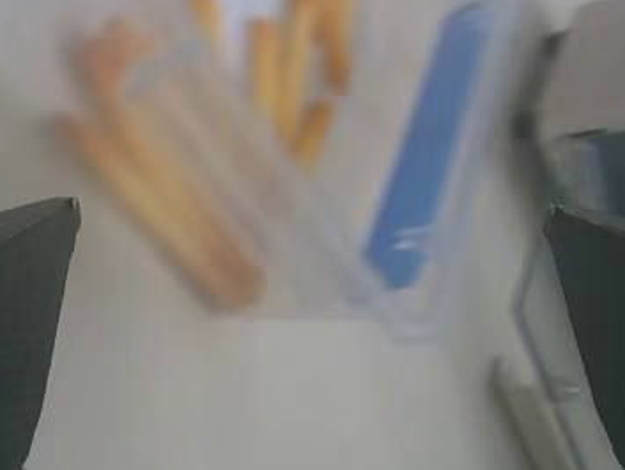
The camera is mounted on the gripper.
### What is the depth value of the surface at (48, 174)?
The depth is 14.8 cm.

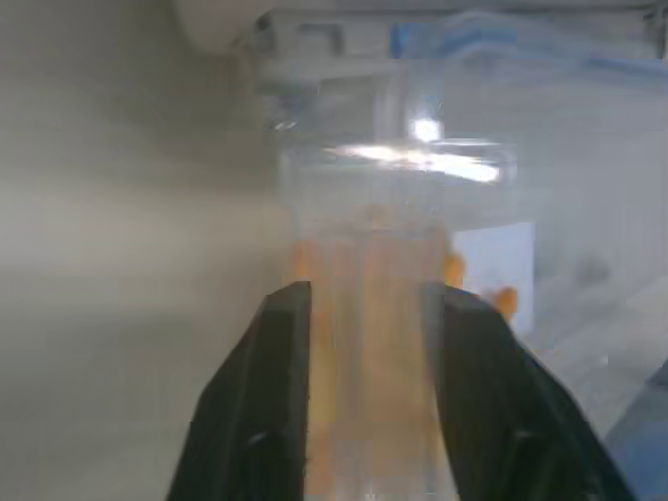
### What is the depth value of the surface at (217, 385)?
The depth is 6.8 cm.

